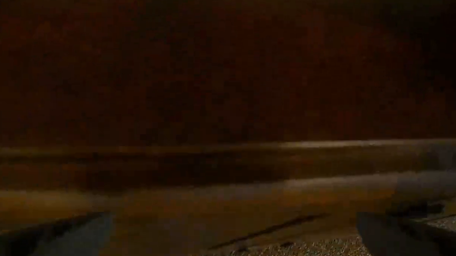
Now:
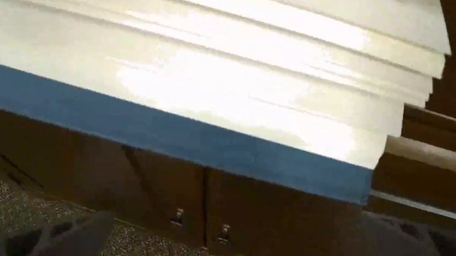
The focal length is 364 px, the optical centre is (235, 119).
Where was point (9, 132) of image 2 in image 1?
out of view
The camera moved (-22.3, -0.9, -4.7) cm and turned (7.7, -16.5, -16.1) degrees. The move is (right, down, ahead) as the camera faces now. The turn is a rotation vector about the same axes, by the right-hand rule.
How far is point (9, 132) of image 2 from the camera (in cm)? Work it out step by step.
Same point in image 1: out of view, so can't triangulate
Depth ≈ 39.8 cm
